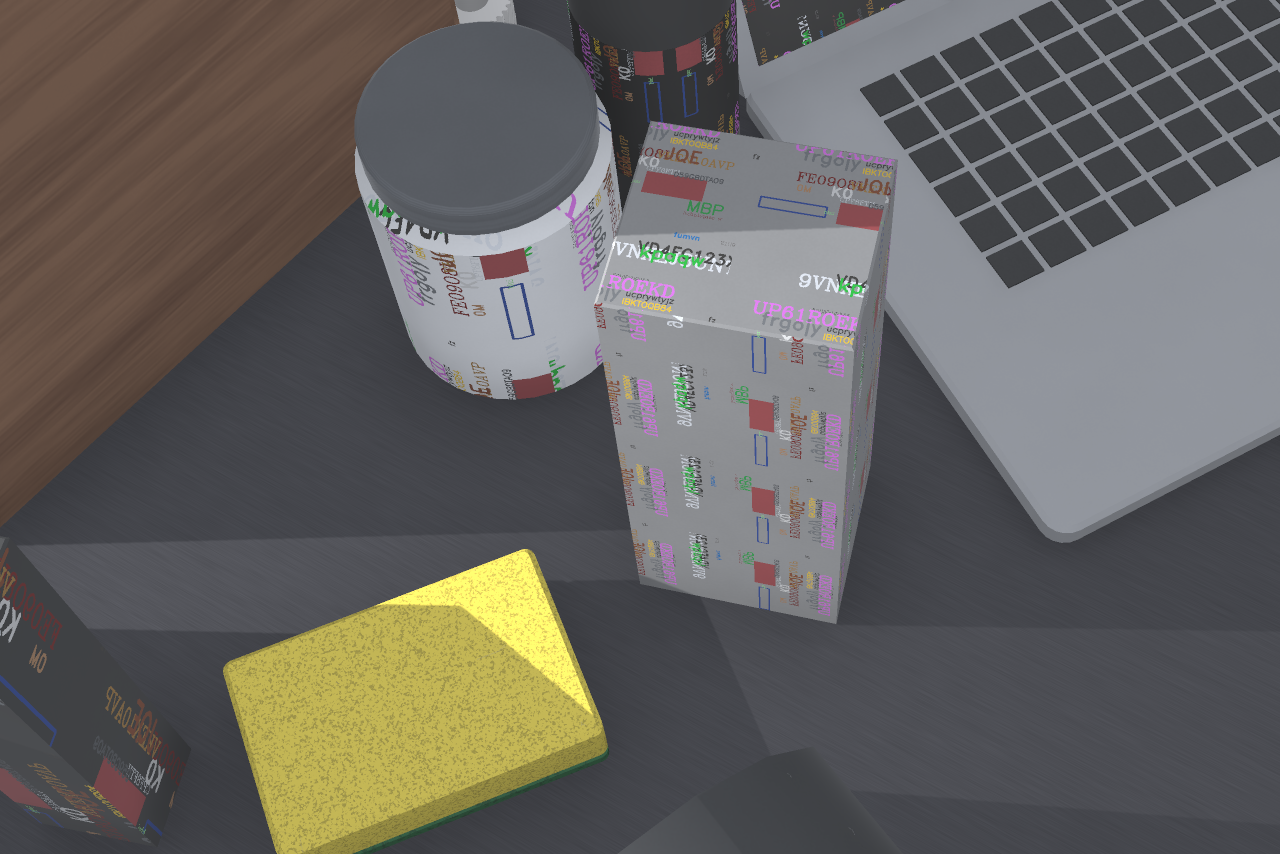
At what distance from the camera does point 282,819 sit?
601mm

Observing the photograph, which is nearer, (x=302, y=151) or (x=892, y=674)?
(x=892, y=674)

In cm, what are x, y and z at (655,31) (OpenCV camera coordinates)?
(0.5, -13.5, 62.6)

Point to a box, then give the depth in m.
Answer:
(746, 362), 0.506 m

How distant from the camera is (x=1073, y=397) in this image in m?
0.675

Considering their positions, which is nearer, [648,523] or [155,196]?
[648,523]

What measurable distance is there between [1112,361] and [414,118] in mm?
271

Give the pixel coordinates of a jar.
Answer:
(491, 204)

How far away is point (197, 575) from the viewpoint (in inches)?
26.69

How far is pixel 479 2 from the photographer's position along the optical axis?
792 millimetres

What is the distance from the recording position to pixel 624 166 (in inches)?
27.48

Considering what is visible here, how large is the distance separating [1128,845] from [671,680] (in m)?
0.163

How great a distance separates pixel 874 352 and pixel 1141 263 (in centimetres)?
17.7

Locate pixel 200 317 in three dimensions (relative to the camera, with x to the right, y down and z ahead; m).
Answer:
(-0.172, -0.043, 0.717)

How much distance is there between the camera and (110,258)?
655 millimetres

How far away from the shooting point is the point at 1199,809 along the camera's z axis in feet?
2.004

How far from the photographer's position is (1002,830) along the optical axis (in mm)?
612

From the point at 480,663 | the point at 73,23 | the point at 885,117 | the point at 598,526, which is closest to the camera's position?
the point at 73,23

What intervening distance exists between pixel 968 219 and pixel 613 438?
0.163 metres
